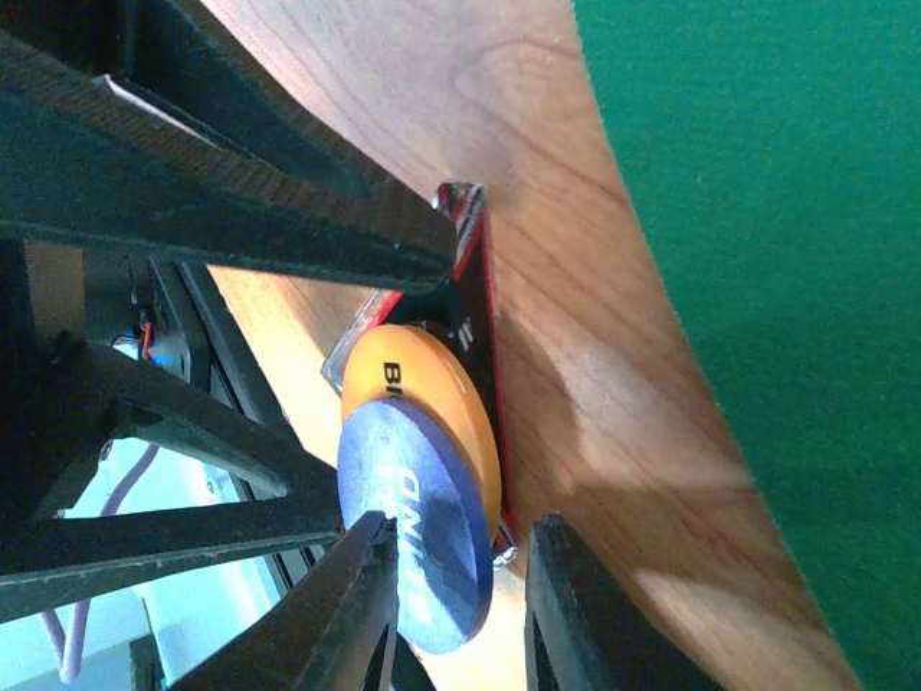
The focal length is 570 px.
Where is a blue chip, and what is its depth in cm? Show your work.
Pixel: (400, 467)
Edge pixels: (361, 406), (474, 633)
Span in pixels = sqrt((474 - 361)^2 + (633 - 406)^2) = 254 px
Real span ≈ 4.4 cm
Distance = focal length * real span / span in pixels = 570 * 4.4 / 254 = 9.9 cm
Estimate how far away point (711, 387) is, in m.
0.07
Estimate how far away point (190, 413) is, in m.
0.14
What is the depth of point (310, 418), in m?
0.18
